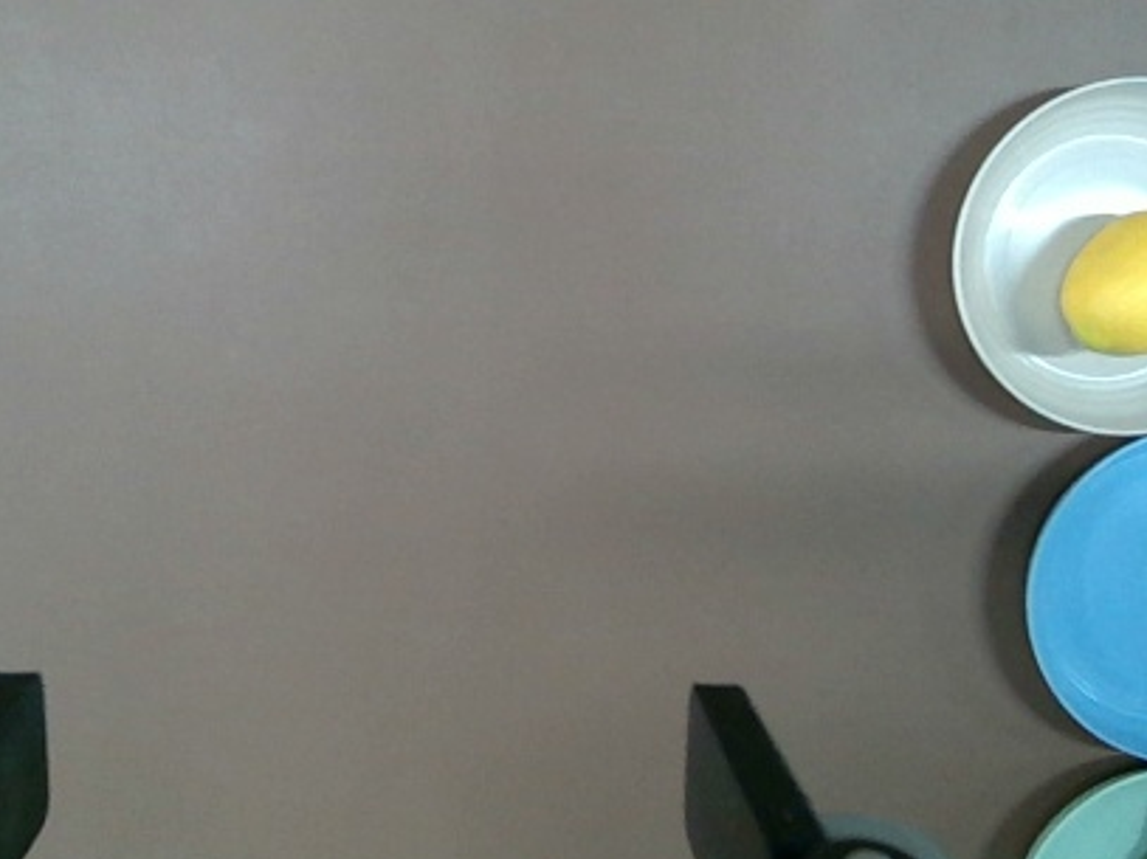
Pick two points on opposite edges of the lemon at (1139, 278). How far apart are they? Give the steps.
True size ≈ 7.5 cm
Opposite edges: (1139, 212), (1139, 353)
Size in the image = 353 - 212 = 141 px
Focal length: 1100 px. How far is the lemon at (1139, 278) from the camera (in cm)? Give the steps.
Distance = focal length × true size / size in the image = 1100 × 7.5 / 141 = 58.5 cm
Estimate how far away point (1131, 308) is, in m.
0.567
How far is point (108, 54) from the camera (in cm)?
61.8
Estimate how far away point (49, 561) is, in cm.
63.9
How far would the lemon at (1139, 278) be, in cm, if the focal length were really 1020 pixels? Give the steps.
Distance = focal length × true size / size in the image = 1020 × 7.5 / 141 = 54.3 cm
